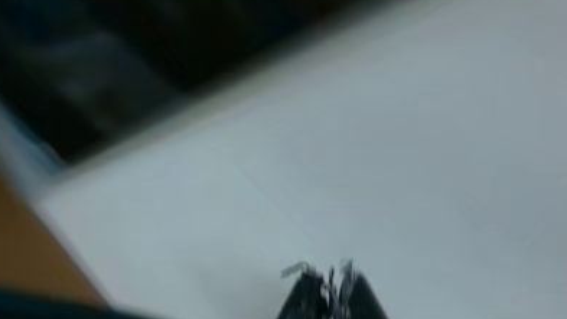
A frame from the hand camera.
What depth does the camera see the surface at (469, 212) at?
45.4 cm
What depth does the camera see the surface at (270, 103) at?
53.1 cm
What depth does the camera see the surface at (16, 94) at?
90.9 cm
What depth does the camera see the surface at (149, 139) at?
70.4 cm
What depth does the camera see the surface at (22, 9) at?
78.8 cm
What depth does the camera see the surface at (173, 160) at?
67.6 cm
